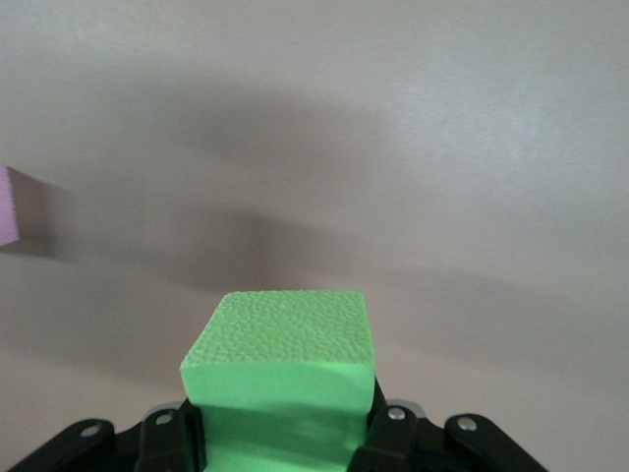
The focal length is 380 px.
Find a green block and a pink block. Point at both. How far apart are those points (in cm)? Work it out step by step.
Green block: at (278, 371), depth ≈ 11.2 cm
Pink block: at (10, 235), depth ≈ 30.0 cm
Offset across the image ≈ 23.6 cm
Depth offset = 30.0 - 11.2 = 18.8 cm
Straight-line distance = √(offset across the image² + depth offset²) = √(23.6² + 18.8²) = 30.2 cm
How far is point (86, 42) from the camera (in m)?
0.26
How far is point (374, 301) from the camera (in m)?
0.30
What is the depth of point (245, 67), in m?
0.26
